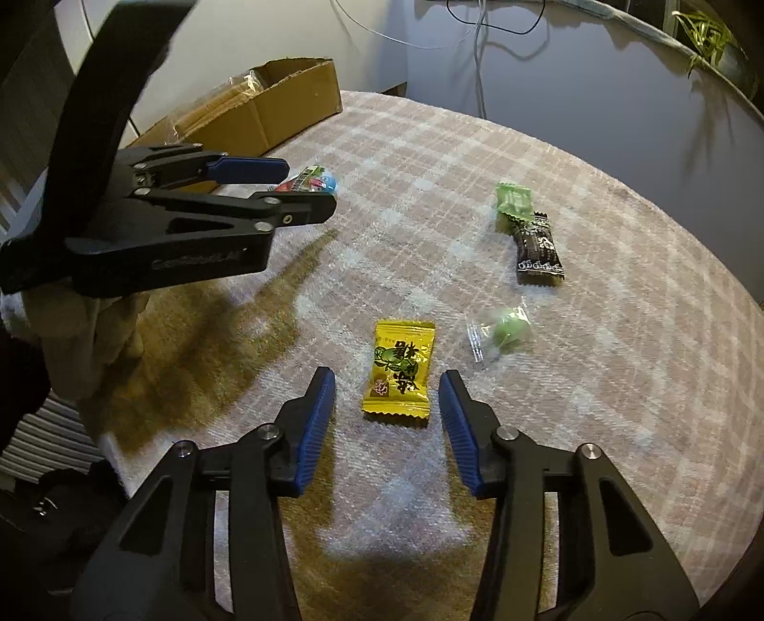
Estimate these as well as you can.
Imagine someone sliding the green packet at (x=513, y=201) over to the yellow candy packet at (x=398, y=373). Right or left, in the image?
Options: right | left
left
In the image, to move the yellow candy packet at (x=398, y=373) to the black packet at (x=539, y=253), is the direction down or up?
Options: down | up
up
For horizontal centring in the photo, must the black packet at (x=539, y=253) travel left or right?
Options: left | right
left
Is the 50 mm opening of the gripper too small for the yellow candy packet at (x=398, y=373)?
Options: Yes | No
No
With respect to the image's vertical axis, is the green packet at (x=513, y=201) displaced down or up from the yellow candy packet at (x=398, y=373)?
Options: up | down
up
